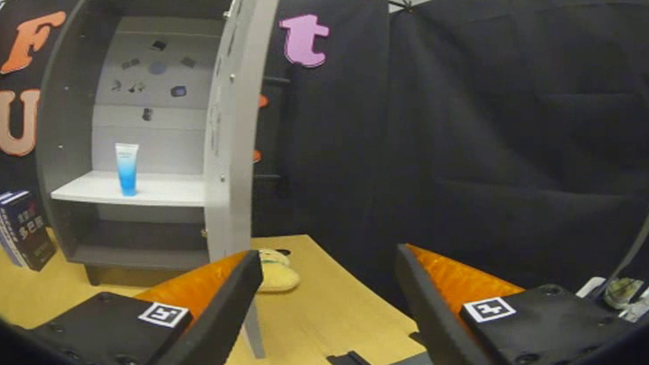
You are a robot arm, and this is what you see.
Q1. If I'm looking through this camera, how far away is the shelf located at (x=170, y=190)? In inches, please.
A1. Approximately 25.0 in.

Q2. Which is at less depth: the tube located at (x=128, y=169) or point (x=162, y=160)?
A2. The tube located at (x=128, y=169), I think.

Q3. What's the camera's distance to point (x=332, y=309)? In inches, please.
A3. 25.9 in, roughly.

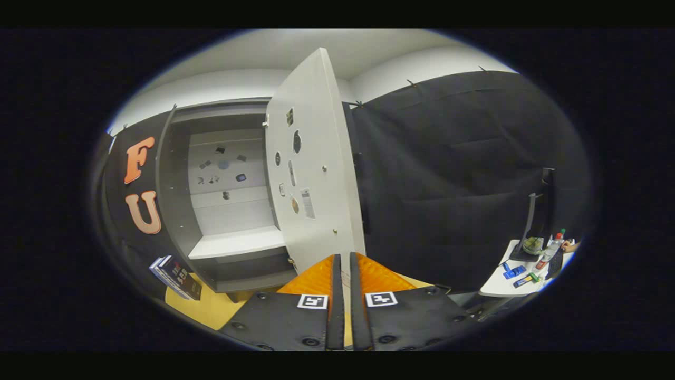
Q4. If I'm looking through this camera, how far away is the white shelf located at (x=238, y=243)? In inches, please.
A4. Approximately 21.4 in.

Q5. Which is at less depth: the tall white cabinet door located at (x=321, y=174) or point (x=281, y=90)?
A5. The tall white cabinet door located at (x=321, y=174), I think.

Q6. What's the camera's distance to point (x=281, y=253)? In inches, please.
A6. 34.3 in, roughly.

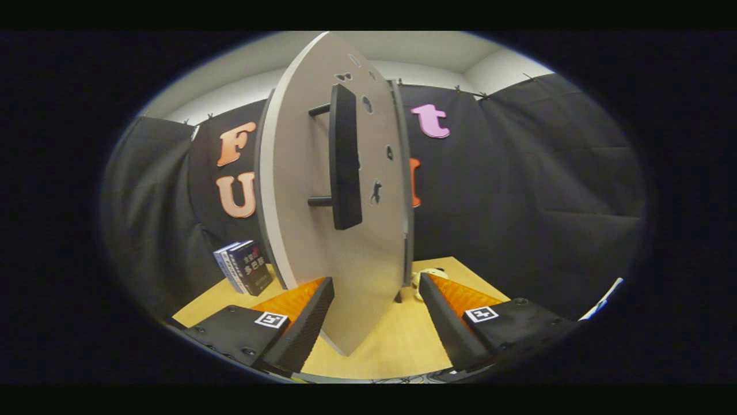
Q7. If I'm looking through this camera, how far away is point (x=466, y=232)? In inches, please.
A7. Approximately 36.7 in.

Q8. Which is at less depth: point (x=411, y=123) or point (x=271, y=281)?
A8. Point (x=271, y=281), I think.

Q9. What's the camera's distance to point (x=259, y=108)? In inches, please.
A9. 29.7 in, roughly.

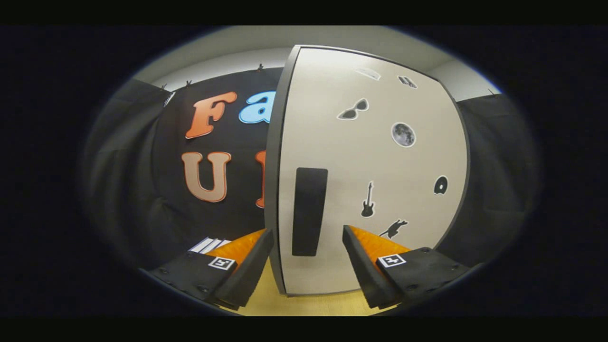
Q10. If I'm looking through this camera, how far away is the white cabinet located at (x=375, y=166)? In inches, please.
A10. Approximately 7.4 in.

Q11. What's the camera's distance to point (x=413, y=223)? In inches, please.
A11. 8.3 in, roughly.

